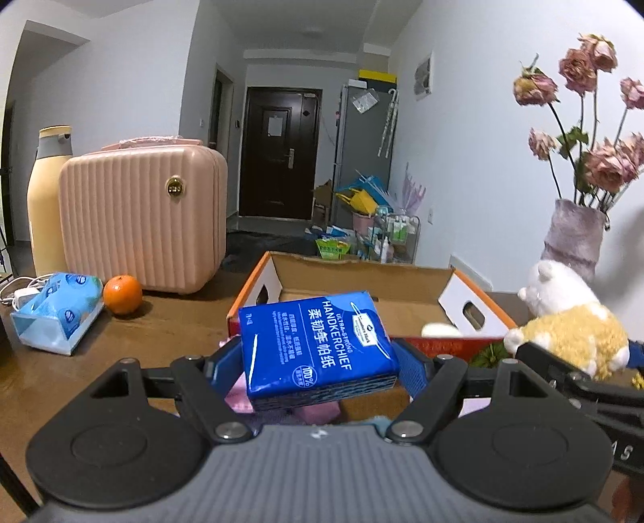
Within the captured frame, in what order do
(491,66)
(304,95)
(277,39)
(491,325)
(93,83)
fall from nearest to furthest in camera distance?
(491,325), (491,66), (93,83), (277,39), (304,95)

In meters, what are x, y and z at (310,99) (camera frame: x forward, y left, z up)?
(4.151, 0.153, 2.619)

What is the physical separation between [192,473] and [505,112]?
138.0 cm

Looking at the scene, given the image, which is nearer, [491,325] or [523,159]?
[491,325]

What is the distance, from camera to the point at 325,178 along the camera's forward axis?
15.146 ft

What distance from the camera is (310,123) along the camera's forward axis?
4.296m

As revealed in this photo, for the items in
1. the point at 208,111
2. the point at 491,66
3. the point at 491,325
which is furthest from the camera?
the point at 208,111

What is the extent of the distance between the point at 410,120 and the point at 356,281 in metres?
2.254

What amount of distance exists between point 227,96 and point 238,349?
14.019 feet

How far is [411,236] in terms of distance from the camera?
198.7cm

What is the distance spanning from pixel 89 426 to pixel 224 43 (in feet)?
13.211

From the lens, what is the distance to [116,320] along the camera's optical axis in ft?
1.182

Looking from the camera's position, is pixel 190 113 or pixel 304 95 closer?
pixel 190 113

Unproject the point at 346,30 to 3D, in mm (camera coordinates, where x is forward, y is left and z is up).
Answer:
(2836, -319, 2925)

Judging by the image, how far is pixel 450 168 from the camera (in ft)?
5.049

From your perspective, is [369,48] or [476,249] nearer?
[476,249]

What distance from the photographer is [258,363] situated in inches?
4.98

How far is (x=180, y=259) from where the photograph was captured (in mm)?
421

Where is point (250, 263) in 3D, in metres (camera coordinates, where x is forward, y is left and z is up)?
(1.263, 0.298, 0.024)

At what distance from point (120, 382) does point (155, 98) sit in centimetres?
293.8

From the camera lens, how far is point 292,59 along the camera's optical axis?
3.774 meters

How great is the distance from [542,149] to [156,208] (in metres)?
0.707

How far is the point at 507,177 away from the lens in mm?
991
